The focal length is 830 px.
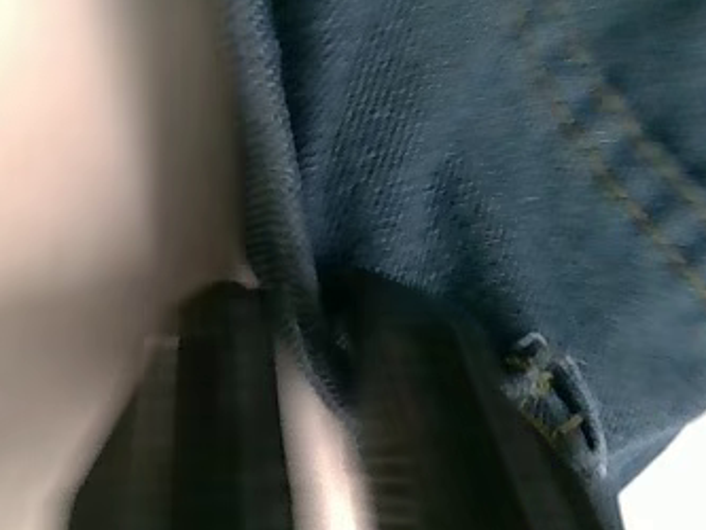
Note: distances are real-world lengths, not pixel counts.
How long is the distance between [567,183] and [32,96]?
71mm

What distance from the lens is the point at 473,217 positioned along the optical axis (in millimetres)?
107

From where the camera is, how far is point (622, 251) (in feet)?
0.390

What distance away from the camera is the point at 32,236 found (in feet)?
0.252

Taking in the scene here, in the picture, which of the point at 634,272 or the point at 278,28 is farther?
the point at 634,272

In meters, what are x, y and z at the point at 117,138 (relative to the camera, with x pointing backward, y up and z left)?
(-0.080, 0.013, 0.024)

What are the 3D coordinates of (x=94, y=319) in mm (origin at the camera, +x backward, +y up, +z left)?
(-84, -5, 27)

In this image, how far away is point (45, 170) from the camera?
0.250ft

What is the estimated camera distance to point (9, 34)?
0.071 metres

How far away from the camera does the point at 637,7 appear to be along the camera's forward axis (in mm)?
117

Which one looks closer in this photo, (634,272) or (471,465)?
(471,465)

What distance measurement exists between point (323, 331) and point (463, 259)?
2.6 centimetres

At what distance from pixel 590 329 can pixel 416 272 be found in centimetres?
2.9

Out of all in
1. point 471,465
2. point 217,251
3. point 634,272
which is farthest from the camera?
point 634,272

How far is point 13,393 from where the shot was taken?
7.9 cm

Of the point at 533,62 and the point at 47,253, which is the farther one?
the point at 533,62

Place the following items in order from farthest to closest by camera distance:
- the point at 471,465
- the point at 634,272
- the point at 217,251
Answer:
the point at 634,272
the point at 217,251
the point at 471,465

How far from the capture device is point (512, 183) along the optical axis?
11.0 centimetres

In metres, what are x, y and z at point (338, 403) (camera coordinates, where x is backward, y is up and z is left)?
(-0.092, -0.015, 0.002)

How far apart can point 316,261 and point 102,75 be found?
0.031m

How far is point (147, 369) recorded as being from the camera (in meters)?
0.073

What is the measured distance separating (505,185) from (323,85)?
0.109 ft
